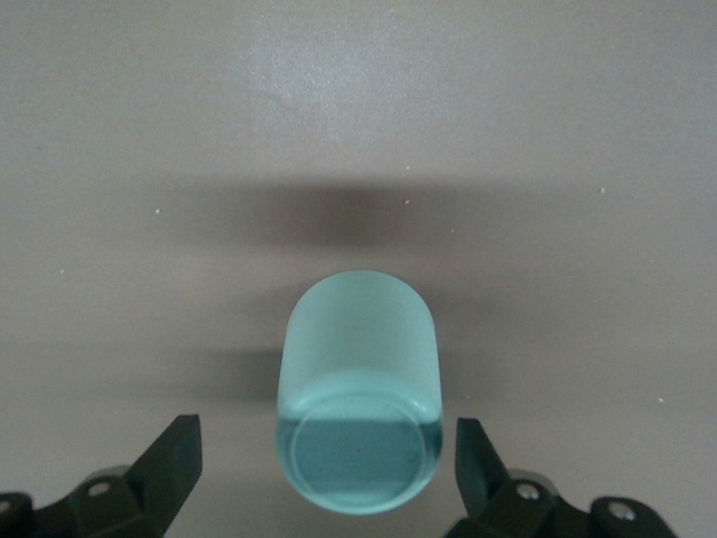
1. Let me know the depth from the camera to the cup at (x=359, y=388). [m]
0.135 m.
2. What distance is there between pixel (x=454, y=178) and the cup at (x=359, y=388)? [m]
0.108 m.
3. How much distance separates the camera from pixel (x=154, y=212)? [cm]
20.0 cm.
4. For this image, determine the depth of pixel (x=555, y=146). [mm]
191 mm.
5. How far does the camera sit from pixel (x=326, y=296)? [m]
0.197 m.
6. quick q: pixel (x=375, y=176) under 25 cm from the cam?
Yes.
